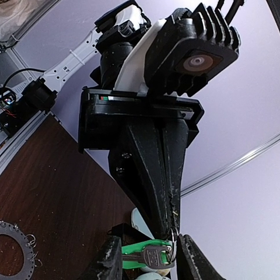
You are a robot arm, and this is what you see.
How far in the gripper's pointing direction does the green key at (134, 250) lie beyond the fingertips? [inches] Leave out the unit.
0.5
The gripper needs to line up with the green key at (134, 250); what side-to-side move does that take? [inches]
0.3 to the left
